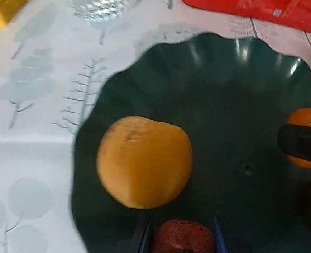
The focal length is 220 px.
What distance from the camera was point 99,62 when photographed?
0.672 feet

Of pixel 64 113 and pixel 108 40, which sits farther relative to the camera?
pixel 108 40

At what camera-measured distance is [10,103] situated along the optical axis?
0.626 feet

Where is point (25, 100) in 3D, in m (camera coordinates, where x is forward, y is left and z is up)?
(0.190, 0.127, 0.031)

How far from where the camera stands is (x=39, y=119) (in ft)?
0.59

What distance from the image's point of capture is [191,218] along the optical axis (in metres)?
0.14

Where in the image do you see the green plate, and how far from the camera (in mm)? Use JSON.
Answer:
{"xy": [252, 67], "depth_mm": 178}

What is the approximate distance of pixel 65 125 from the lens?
0.18m

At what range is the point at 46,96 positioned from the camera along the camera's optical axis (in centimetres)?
19.0

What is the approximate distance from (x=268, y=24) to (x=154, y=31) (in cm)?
14.6

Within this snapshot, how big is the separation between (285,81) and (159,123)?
0.13 meters

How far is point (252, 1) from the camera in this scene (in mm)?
210

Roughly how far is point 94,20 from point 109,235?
23.0cm

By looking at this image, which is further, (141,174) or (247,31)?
(247,31)

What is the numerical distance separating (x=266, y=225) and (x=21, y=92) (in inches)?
9.85

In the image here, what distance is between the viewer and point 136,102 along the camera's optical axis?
163mm

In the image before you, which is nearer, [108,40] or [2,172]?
[2,172]

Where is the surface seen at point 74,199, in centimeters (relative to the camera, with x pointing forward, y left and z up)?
(12.3, 5.0, -4.2)
